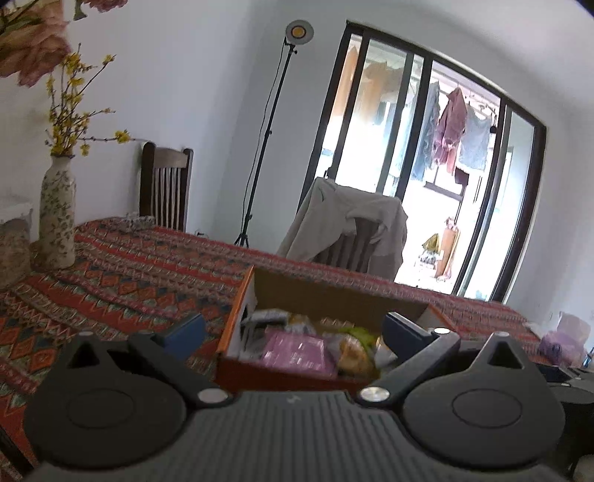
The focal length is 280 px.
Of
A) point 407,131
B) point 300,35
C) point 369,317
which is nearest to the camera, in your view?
point 369,317

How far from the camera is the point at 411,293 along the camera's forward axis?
28.27 inches

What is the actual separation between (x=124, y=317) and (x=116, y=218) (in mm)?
471

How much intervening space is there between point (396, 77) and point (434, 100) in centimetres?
60.1

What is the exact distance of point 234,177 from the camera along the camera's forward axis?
1905 mm

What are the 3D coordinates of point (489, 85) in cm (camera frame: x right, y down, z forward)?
(183.5, -153.1, 180.0)

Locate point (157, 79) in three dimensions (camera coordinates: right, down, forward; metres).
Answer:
(-0.441, -0.537, 0.689)

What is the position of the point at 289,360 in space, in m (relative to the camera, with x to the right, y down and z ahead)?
(-0.007, 0.115, 0.266)

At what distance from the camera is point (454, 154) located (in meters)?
2.799

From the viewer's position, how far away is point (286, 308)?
0.457 metres

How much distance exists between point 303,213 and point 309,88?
1.127 meters

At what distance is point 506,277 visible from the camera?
2.320m

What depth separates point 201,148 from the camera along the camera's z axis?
1.324m

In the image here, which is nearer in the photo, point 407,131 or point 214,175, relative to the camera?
point 214,175

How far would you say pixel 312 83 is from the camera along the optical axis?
5.895 feet

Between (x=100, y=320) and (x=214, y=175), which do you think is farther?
(x=214, y=175)

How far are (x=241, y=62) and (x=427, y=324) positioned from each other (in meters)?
1.746

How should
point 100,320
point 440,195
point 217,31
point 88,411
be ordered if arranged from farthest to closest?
point 440,195, point 217,31, point 100,320, point 88,411

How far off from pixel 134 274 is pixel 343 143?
6.160 ft

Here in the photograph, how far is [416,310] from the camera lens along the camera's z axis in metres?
0.464

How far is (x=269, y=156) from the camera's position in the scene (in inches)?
75.07

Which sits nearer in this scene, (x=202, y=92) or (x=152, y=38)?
(x=152, y=38)

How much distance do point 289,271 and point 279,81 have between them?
58.61 inches
